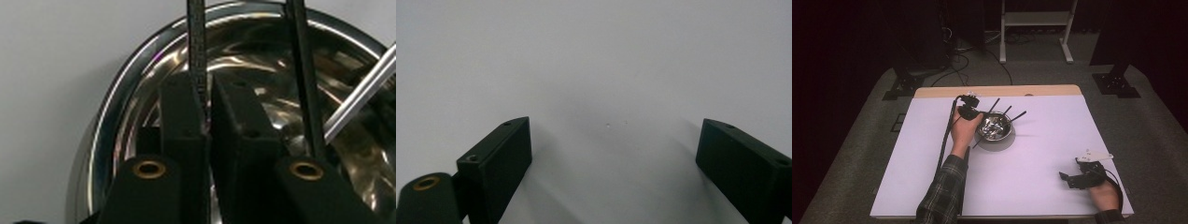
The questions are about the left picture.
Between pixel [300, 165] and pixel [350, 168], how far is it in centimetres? The Euclidean distance from pixel [350, 168] to pixel [300, 165] measures 10.7 cm.
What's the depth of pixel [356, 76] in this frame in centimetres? The z-distance from the camera to pixel [356, 76] is 16.6 cm.
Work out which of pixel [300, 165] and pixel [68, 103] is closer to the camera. Between pixel [68, 103] and pixel [300, 165], the nearer to the camera turns out to be pixel [300, 165].
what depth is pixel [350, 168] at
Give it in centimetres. The depth of pixel [350, 168] is 17.3 cm.
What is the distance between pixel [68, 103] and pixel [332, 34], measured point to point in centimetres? Pixel [68, 103] and pixel [332, 34] sit about 11.5 cm from each other.
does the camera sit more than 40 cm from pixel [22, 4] No.
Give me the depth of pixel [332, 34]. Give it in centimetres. Measured from the camera, pixel [332, 34] is 15.9 cm away.
